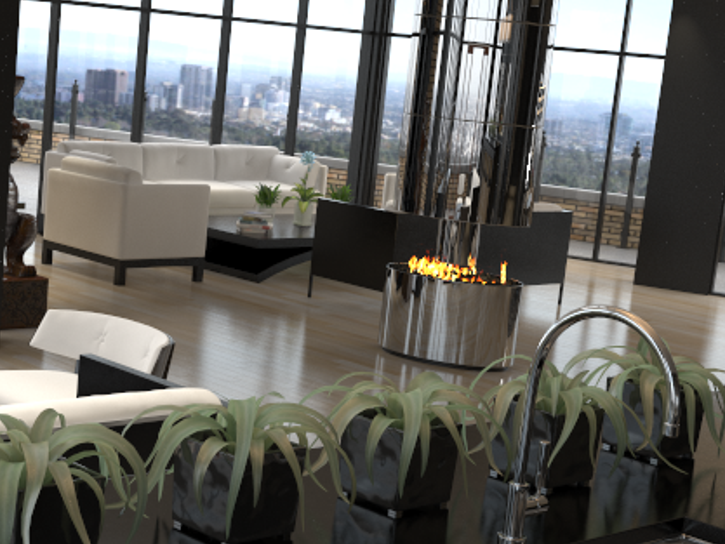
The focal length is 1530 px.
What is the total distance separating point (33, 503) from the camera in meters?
1.99

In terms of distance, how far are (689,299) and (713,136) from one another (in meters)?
1.45

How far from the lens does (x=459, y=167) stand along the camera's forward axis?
9212 millimetres

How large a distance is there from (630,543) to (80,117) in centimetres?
1146

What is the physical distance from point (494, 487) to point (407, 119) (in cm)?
674

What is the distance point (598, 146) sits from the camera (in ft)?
50.4

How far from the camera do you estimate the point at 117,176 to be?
11132 millimetres

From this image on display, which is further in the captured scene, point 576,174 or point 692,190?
point 576,174

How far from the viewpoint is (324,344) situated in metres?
9.68

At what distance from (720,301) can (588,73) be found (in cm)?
298

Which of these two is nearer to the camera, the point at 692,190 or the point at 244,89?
the point at 692,190

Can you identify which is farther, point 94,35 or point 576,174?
point 576,174

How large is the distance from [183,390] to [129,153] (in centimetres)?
930

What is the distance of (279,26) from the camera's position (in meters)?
15.1

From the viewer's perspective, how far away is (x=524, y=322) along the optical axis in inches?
447

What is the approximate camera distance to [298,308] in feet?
35.9

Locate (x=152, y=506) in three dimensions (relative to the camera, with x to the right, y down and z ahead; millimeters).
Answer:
(-345, 385, 2486)

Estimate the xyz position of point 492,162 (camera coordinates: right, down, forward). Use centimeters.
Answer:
(76, -64, 917)

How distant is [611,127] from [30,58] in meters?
5.70

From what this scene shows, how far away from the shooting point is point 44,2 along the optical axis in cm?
1311

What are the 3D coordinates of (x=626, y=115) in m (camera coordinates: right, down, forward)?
(2.54, -1.51, 15.25)
